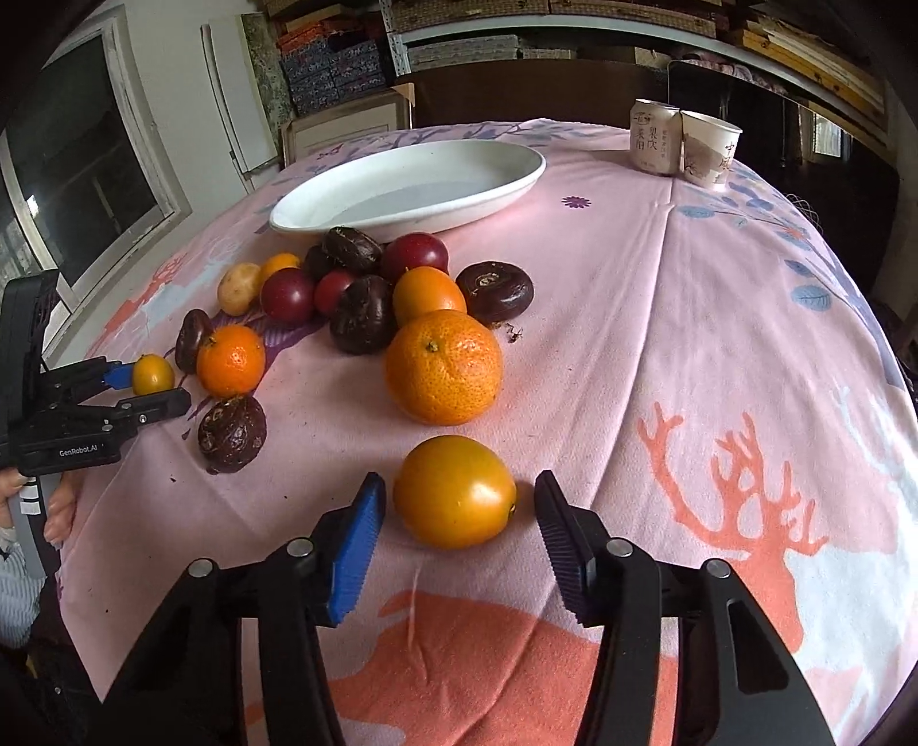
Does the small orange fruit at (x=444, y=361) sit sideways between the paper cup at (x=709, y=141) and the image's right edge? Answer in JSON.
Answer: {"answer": "no"}
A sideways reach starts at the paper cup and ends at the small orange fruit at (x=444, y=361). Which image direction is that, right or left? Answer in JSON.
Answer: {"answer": "left"}
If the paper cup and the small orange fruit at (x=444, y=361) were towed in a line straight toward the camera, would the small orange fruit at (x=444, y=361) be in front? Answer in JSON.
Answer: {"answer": "yes"}
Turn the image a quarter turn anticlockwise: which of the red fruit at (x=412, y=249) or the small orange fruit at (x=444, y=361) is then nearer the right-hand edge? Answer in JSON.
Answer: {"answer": "the small orange fruit"}
